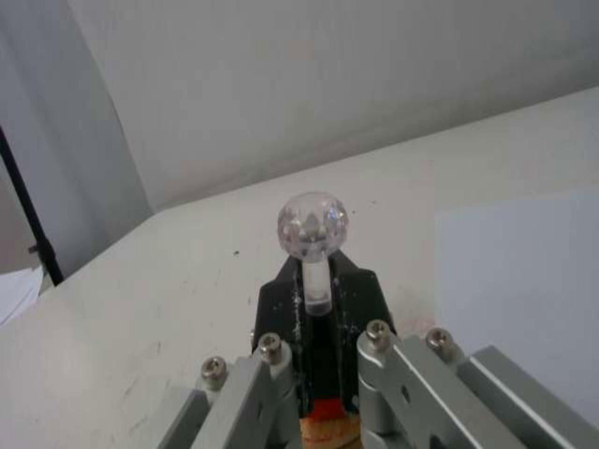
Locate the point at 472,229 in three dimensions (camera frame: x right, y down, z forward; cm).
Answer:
(12.5, 0.2, 21.8)

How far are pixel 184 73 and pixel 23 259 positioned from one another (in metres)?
0.622

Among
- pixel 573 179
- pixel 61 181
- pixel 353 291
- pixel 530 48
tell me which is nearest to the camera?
pixel 353 291

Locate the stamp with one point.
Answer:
[311,249]

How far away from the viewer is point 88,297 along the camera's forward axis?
360 mm

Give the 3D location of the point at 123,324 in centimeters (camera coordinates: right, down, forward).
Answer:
(-16.3, 6.8, 27.8)

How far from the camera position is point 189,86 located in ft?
1.788

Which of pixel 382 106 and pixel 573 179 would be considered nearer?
pixel 573 179

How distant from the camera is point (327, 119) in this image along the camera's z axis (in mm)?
474

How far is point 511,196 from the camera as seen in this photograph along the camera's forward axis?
0.766ft

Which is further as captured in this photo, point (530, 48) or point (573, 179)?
point (530, 48)

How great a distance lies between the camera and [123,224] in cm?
73.7

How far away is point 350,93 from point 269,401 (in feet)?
1.372

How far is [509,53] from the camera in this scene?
366 mm

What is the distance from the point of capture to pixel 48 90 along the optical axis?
0.672 m

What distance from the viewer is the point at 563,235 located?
184mm

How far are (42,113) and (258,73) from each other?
58.3 centimetres

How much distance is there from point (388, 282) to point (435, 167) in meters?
0.155
